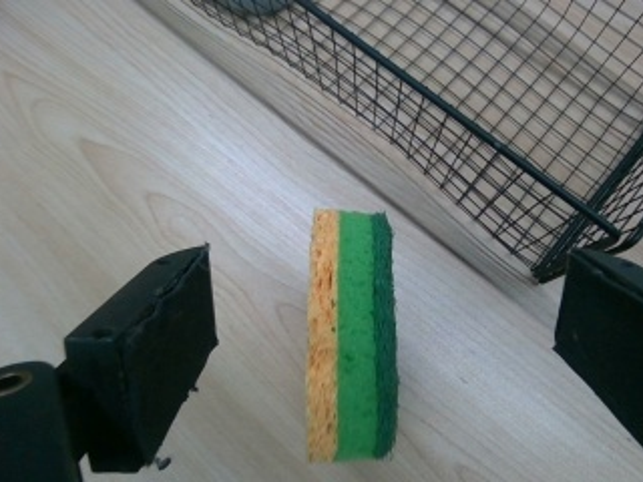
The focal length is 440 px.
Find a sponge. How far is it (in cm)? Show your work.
Location: (352, 368)
Edges: (310, 335), (394, 335)
Apparent size = 394 - 310 = 84 px
Physical size ≈ 2.5 cm
Distance = focal length * physical size / apparent size = 440 * 2.5 / 84 = 13.1 cm
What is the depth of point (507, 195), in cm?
24.5
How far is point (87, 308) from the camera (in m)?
0.228
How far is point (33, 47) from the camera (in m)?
0.277
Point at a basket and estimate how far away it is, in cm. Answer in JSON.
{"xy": [553, 105], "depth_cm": 26.2}
